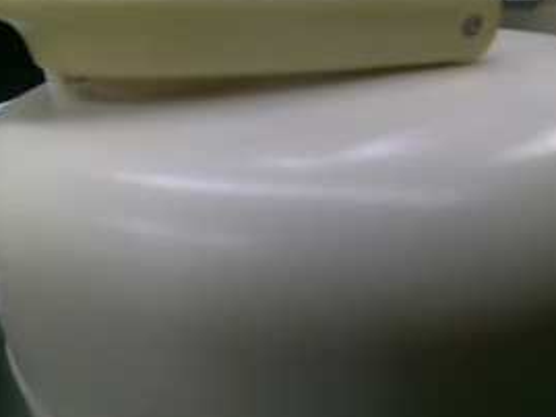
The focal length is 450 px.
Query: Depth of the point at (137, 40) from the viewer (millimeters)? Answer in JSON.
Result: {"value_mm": 56}
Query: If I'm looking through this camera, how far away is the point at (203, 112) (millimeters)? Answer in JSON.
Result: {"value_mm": 60}
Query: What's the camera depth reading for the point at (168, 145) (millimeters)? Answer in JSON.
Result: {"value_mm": 56}
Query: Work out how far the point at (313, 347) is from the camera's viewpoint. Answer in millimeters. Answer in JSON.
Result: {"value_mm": 48}
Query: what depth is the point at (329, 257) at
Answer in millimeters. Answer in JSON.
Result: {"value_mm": 47}
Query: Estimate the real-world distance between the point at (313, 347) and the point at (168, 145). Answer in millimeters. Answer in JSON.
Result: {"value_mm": 30}
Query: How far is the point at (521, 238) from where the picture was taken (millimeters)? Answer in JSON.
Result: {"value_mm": 48}
